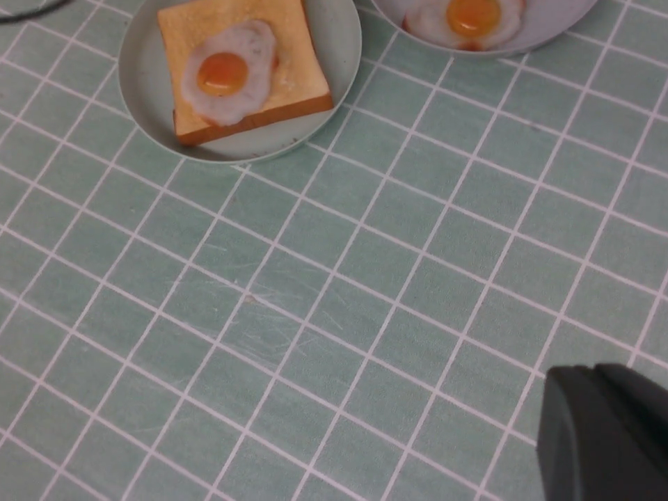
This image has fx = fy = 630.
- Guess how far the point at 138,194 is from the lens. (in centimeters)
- 47.3 cm
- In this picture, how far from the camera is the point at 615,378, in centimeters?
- 10.2 cm
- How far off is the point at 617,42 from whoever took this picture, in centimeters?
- 46.2 cm
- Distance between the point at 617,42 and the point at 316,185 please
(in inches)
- 9.5 in
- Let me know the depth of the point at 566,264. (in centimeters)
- 41.3 cm
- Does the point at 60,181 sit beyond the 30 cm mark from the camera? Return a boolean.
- True
